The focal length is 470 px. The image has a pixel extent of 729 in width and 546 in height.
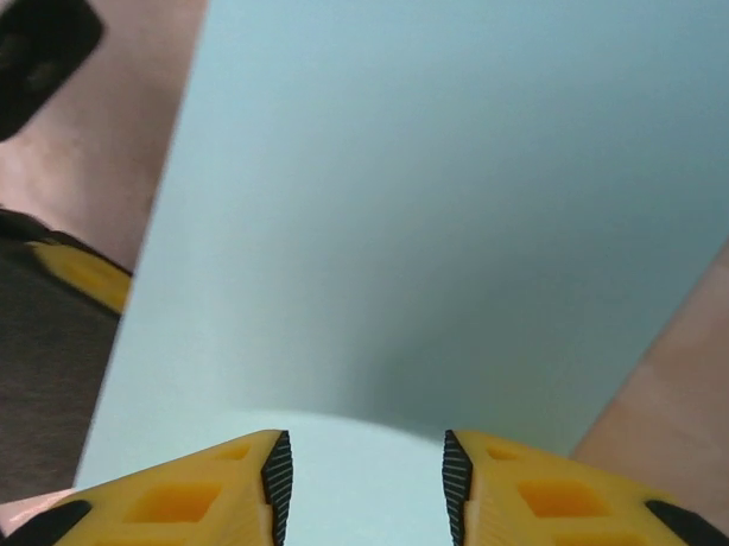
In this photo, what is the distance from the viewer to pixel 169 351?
125 millimetres

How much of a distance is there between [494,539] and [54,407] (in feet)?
0.312

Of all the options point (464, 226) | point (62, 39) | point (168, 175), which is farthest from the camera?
point (168, 175)

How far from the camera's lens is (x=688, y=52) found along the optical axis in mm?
71

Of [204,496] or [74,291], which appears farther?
[74,291]

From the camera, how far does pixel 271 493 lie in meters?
0.079

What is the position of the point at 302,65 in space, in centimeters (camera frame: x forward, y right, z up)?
(11.1, -1.5, 4.9)

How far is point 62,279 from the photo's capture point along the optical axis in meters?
0.104

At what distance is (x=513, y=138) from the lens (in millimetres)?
87

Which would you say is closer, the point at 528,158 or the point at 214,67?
the point at 528,158

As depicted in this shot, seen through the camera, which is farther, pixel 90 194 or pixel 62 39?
pixel 90 194

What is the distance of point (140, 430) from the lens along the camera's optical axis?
11.7 centimetres

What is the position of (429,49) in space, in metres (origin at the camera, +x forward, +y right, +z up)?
(0.093, 0.013, 0.045)

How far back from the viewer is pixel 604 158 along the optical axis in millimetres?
79

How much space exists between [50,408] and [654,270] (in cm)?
12.4

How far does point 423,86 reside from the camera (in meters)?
0.095

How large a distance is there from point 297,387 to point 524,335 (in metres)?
0.064

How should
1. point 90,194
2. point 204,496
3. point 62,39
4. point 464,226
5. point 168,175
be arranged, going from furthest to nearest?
point 90,194 → point 168,175 → point 62,39 → point 464,226 → point 204,496

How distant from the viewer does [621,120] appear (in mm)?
77

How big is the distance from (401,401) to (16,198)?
0.206 m

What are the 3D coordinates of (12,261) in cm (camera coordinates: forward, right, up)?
(9.5, -7.2, 0.2)

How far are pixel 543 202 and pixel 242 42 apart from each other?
86mm

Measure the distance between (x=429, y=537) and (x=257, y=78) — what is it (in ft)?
0.398
